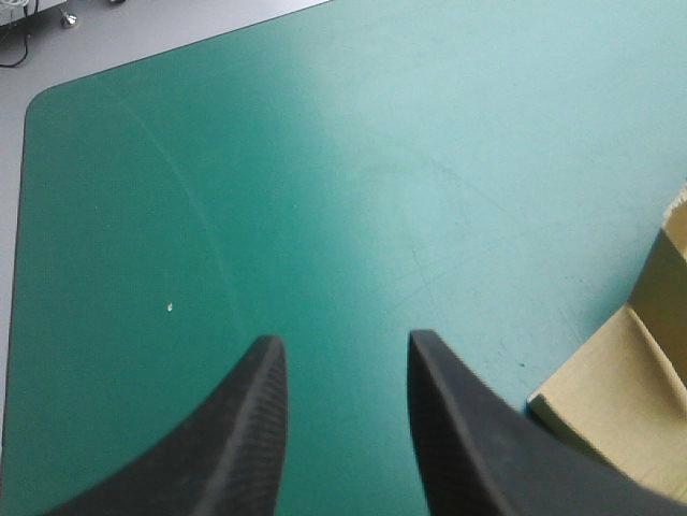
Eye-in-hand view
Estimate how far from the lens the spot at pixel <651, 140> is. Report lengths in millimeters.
443 millimeters
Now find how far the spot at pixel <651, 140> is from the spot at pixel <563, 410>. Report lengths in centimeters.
24 centimeters
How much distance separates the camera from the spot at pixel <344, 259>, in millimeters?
438 millimeters
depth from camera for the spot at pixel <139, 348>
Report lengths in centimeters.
43 centimeters
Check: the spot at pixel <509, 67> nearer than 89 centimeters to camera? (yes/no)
yes
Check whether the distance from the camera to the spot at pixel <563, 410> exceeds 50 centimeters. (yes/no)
no
